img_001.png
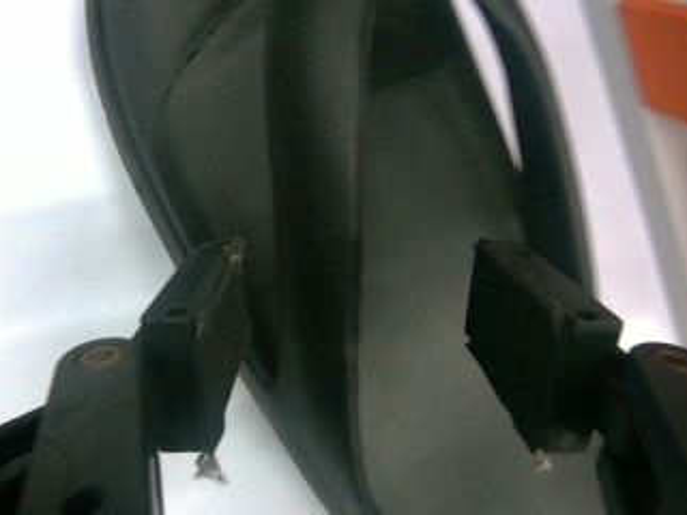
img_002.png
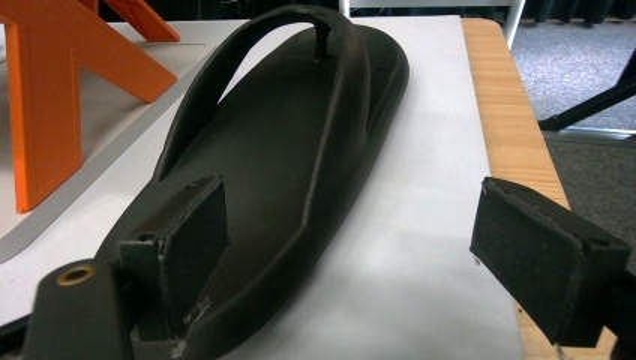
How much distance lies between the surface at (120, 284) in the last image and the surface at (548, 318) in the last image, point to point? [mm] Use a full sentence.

From the surface at (120, 284) in the last image to the surface at (548, 318) in the last image it is 89 millimetres.

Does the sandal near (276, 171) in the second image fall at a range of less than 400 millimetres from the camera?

yep

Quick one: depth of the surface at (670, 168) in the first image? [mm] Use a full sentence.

The surface at (670, 168) in the first image appears at a camera distance of 171 millimetres.

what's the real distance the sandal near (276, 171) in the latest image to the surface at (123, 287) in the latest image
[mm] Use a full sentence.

Going straight from the sandal near (276, 171) in the latest image to the surface at (123, 287) in the latest image covers 111 millimetres.

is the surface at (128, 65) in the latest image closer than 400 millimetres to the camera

yep

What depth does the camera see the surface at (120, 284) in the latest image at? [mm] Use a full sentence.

The distance from the camera to the surface at (120, 284) in the latest image is 63 millimetres.

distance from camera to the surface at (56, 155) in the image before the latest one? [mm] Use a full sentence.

The surface at (56, 155) in the image before the latest one sits 147 millimetres from the camera.

